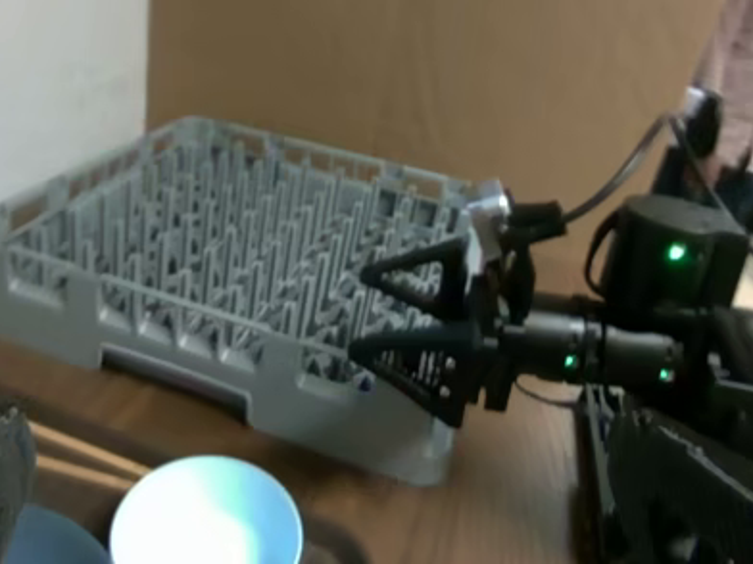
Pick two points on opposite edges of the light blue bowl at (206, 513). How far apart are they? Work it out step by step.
Real size ≈ 11.7 cm
Edge pixels: (118, 510), (296, 510)
Size in pixels = 296 - 118 = 178 px
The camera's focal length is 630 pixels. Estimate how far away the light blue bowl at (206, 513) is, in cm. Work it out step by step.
Distance = focal length · real size / size in pixels = 630 · 11.7 / 178 = 41.4 cm
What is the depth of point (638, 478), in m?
0.091
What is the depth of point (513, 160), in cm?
91.2
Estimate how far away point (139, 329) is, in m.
0.550
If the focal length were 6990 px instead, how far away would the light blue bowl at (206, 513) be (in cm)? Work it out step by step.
Distance = focal length · real size / size in pixels = 6990 · 11.7 / 178 = 459.5 cm
